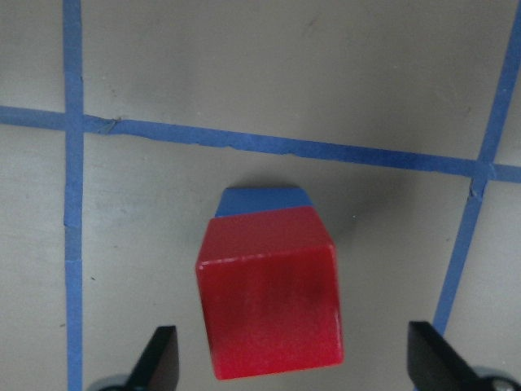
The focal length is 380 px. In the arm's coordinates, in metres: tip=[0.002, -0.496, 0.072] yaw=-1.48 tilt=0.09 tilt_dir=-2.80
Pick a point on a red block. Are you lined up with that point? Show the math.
Red block: at (266, 266)
Spot straight below the gripper: (290, 331)
Error right in the picture ≈ -0.009 m
Error up in the picture ≈ 0.040 m
Picture right, in the arm's axes = (cos(yaw), sin(yaw)) = (cos(-1.48), sin(-1.48)) = (0.091, -0.996)
Picture up, in the arm's axes = (-sin(yaw), cos(yaw)) = (0.996, 0.091)
Move = error right * picture right + error up * picture up = -0.009 * (0.091, -0.996) + 0.040 * (0.996, 0.091) = (0.039, 0.013) m
Target = tip + move = (0.002, -0.496) + (0.039, 0.013) = (0.041, -0.483) m
Distance to move = sqrt(0.039^2 + 0.013^2) = 0.041 m
Lined up (within 0.02 m)? 0.041 >= 0.02, so no
